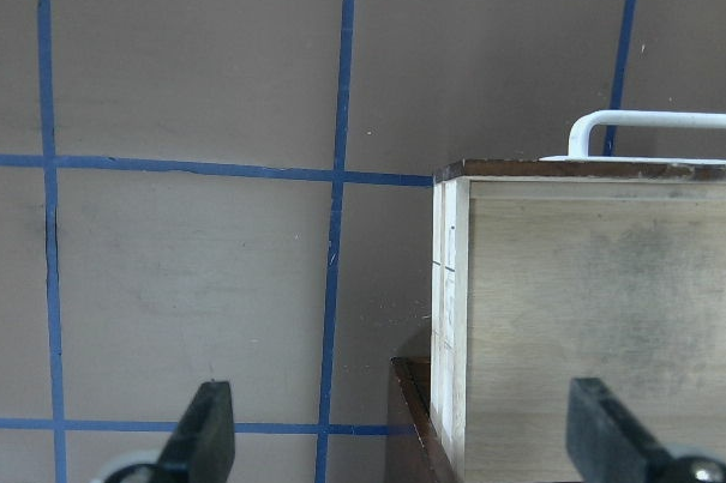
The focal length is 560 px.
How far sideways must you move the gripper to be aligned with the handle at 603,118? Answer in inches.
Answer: 5.4 inches to the right.
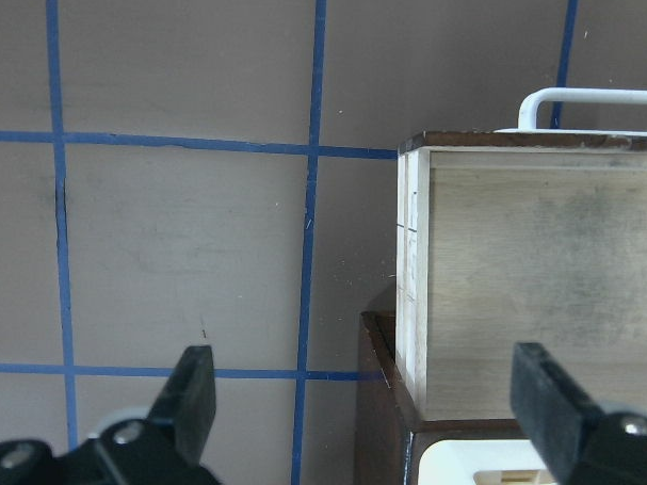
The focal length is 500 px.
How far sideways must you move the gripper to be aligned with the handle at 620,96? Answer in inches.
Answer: 7.7 inches to the right.
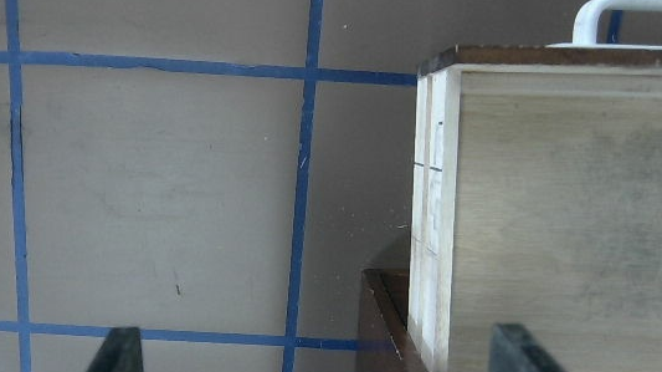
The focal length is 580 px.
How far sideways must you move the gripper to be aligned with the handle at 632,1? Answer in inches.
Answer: 7.3 inches to the right.
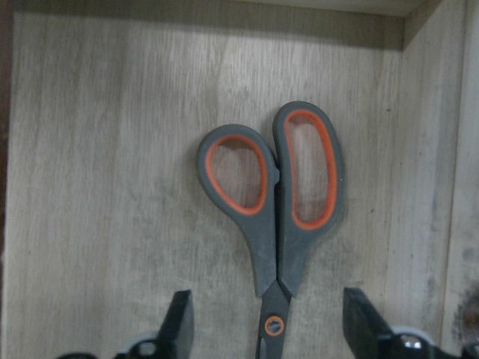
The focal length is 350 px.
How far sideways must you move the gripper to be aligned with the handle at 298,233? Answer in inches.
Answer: 0.7 inches to the right.
